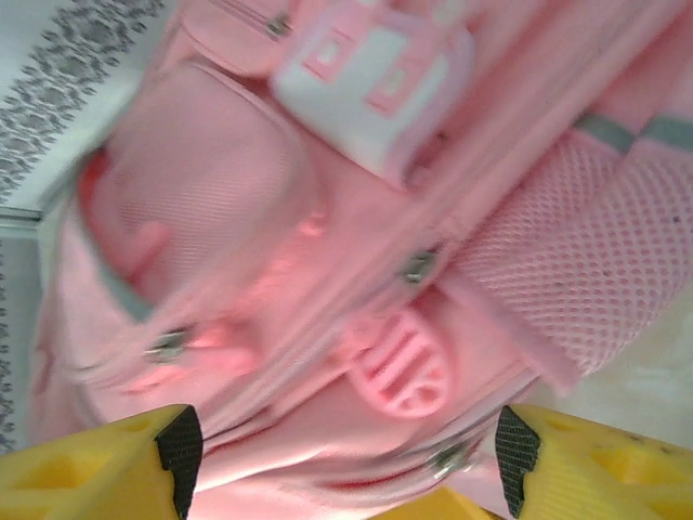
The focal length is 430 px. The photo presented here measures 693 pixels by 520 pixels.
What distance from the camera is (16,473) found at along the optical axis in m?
0.061

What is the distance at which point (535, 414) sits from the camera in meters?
0.081

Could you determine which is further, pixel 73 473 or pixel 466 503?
pixel 466 503

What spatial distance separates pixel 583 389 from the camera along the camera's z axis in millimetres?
223

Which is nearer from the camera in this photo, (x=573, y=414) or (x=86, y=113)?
(x=573, y=414)

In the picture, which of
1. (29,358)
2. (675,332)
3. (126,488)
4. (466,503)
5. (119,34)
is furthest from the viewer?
(29,358)

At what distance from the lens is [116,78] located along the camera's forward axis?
482 mm

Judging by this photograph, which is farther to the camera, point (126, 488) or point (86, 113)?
point (86, 113)

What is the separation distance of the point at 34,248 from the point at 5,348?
6.87 inches

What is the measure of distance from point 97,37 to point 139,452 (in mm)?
495

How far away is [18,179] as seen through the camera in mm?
625

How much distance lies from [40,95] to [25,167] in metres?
0.171

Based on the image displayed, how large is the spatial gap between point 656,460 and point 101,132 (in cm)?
65.9

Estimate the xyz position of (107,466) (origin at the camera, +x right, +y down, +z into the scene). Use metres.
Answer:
(-0.035, 0.029, 0.061)

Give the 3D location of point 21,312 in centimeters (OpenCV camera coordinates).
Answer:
(-53.5, 7.9, 69.3)

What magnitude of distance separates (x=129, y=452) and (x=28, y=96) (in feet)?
1.884

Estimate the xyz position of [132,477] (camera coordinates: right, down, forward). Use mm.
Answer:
(-31, 31, 61)

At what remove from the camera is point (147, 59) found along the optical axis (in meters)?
0.465

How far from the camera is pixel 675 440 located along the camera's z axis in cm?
20.0

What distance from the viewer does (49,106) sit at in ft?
1.648

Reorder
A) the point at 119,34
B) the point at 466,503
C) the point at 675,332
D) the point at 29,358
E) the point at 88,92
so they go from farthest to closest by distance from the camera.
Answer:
the point at 29,358, the point at 88,92, the point at 119,34, the point at 466,503, the point at 675,332

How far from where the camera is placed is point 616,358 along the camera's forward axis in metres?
0.215

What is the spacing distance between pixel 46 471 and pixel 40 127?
0.614 meters
